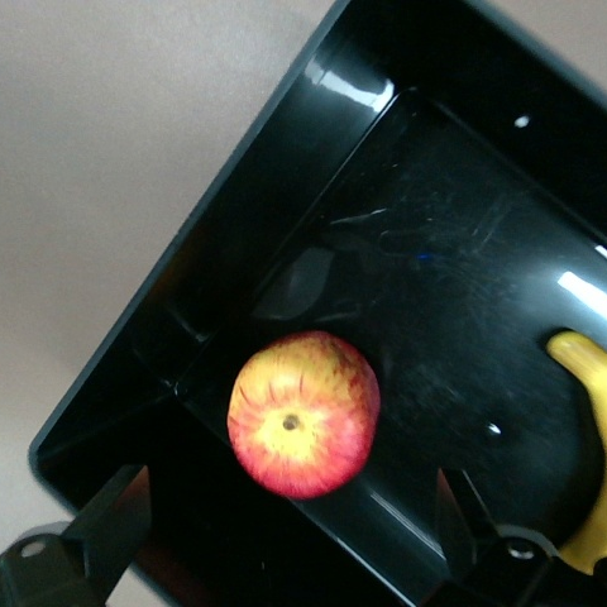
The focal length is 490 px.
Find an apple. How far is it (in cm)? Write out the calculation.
Position in the image: (305, 412)
Endpoints: (234, 451), (376, 380)
Size in the image = √((376 − 234)² + (451 − 380)²) = 159 px
True size ≈ 7.1 cm
Distance from the camera = focal length × true size / size in the image = 490 × 7.1 / 159 = 21.9 cm
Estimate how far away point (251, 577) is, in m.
0.23
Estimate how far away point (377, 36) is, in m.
0.18
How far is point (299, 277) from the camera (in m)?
0.27
